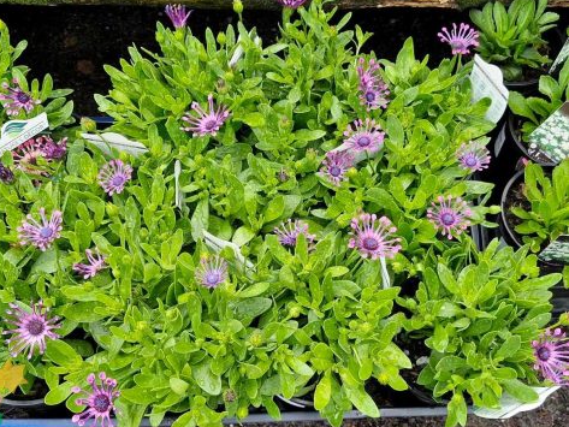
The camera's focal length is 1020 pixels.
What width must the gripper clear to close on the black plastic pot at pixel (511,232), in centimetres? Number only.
10.9
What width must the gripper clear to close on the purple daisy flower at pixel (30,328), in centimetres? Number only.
5.4
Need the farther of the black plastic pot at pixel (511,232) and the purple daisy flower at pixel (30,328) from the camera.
black plastic pot
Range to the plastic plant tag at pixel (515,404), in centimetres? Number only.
97.6
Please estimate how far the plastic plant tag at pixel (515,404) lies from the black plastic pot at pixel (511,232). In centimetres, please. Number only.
23.3
